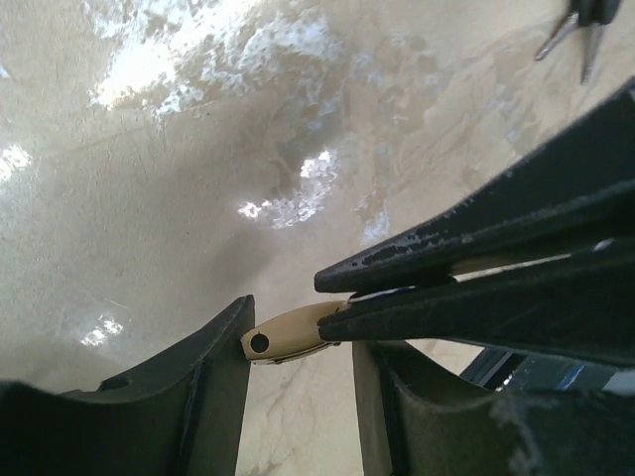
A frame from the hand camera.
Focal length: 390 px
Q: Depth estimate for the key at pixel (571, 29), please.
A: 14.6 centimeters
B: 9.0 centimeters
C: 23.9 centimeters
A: C
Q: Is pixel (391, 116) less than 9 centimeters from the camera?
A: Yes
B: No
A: B
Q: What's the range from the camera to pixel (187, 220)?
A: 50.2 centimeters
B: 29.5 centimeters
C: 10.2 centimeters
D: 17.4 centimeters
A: D
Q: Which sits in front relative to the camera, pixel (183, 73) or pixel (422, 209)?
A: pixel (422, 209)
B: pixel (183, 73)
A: B
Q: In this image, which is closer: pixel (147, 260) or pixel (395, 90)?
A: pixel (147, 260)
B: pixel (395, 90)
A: A
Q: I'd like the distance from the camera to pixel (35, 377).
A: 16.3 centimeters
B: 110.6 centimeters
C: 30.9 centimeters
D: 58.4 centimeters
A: A
